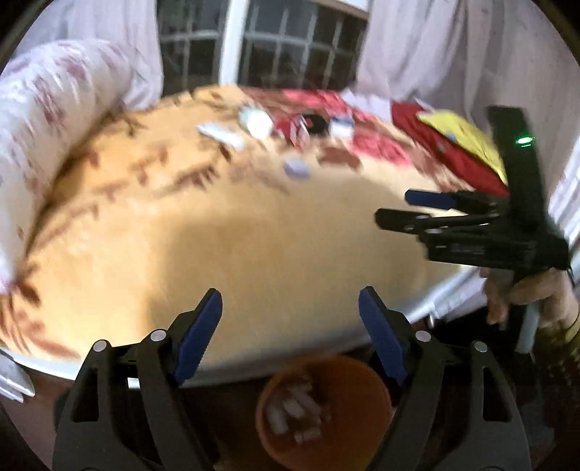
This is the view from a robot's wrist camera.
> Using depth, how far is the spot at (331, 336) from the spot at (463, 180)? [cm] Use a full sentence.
The vector from the spot at (331, 336) to the spot at (463, 180) has a length of 58.5 cm.
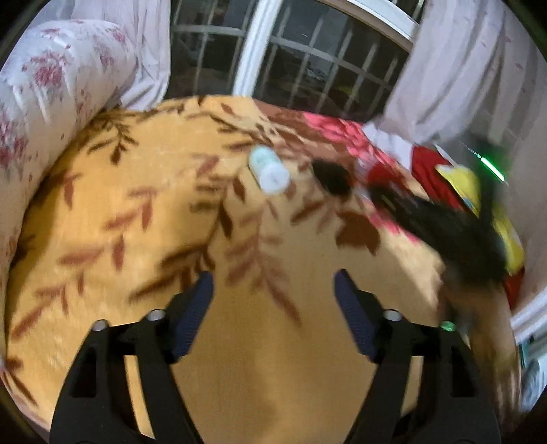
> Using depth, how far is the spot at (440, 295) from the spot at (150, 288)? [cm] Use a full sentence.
The vector from the spot at (440, 295) to the spot at (150, 288) has a length of 27.5 cm.
